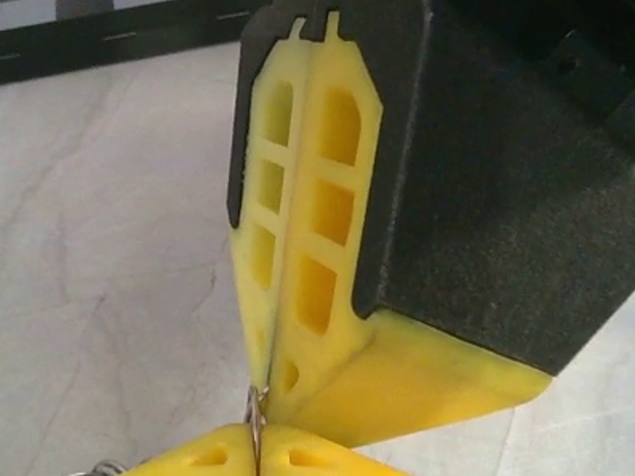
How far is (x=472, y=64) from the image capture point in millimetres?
69

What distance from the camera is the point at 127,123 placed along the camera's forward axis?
38.6 centimetres

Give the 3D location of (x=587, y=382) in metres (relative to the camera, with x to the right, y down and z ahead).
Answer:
(0.109, 0.058, 0.266)

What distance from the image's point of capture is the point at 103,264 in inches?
12.09

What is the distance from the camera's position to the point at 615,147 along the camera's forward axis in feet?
0.27

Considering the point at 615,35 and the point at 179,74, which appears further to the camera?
the point at 179,74

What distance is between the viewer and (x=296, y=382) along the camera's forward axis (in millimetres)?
92

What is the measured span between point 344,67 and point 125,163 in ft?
1.00

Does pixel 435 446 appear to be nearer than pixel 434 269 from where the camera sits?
No

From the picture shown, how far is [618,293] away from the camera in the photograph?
0.301 ft

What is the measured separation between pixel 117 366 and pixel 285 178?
0.20 m

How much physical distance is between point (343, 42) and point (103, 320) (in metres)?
0.24

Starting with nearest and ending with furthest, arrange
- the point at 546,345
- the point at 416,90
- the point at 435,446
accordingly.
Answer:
1. the point at 416,90
2. the point at 546,345
3. the point at 435,446

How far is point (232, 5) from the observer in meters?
0.43

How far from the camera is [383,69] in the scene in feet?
0.24

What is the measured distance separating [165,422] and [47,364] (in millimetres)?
63

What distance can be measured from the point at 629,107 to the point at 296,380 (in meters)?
0.06

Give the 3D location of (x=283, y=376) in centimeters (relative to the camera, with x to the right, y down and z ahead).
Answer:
(-0.5, 2.1, 9.5)

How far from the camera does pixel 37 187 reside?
1.134 feet

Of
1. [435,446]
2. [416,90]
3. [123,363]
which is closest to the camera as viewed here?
[416,90]

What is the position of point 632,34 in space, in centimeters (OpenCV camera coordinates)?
(4.2, -2.7, 8.8)

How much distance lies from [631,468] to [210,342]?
0.17 m
